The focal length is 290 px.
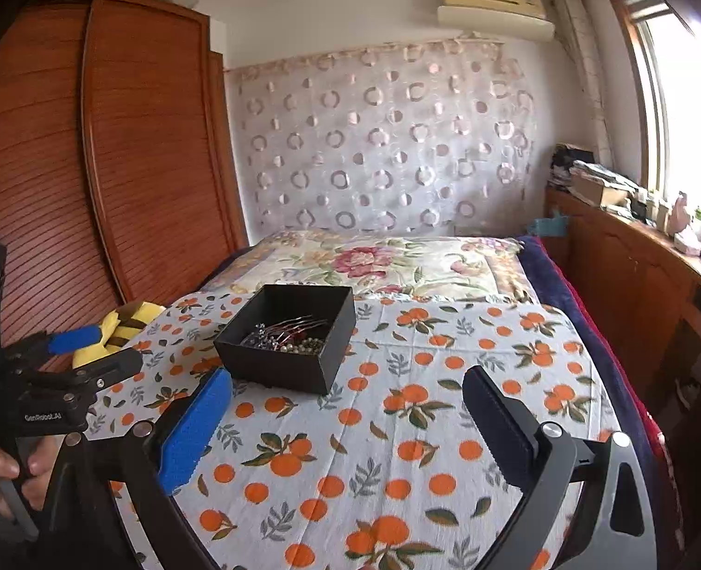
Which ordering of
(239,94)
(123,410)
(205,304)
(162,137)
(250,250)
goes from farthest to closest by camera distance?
(239,94)
(250,250)
(162,137)
(205,304)
(123,410)

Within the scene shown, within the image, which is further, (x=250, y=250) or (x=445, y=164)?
(x=445, y=164)

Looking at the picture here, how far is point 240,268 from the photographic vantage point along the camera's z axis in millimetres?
1172

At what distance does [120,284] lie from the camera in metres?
0.740

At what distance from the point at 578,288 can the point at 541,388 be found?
1.628 m

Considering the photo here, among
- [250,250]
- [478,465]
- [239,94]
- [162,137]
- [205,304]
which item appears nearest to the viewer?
[478,465]

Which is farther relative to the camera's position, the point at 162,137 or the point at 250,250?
the point at 250,250

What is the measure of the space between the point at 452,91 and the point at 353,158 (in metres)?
0.913

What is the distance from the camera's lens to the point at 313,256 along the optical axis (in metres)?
1.332

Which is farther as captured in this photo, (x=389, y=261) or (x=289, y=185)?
(x=289, y=185)

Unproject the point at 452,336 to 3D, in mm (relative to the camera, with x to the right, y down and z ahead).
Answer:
(126, 63, 332)

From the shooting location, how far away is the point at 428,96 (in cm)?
164.5

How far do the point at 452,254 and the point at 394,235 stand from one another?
3.360ft

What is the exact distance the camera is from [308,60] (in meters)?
1.658

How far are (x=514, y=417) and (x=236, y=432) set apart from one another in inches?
9.94

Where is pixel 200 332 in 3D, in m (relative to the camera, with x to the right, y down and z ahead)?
(-0.230, 0.073, 0.391)

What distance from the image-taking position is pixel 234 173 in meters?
2.152

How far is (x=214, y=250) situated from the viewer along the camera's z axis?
1283 mm

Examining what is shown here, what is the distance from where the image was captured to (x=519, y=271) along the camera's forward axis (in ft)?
3.394

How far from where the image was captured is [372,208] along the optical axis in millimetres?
2141

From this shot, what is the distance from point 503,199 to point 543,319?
6.149ft

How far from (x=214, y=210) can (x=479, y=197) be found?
5.801ft

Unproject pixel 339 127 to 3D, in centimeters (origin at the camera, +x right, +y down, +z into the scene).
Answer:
(-8.1, -116.8, 188.6)
